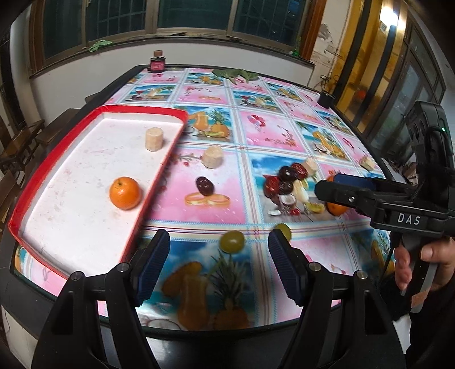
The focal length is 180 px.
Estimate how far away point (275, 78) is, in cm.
65.0
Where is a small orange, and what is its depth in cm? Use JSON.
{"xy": [124, 191], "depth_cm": 16.4}
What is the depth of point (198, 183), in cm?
20.9
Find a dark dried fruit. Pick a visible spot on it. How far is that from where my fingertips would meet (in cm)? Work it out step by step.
Where the fingertips would meet: pixel (218, 231), depth ≈ 13.1 cm
Dark dried fruit: pixel (206, 187), depth ≈ 20.6 cm
Forward = object depth − fingertip depth = 20.6 − 13.1 = 7.5 cm
Right of the fingertips ≈ -1.5 cm
Down from the fingertips ≈ -3.3 cm
Total distance = √(forward² + right² + down²) = √(7.5² + (-1.5)² + (-3.3)²) = 8.3 cm
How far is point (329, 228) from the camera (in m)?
0.207
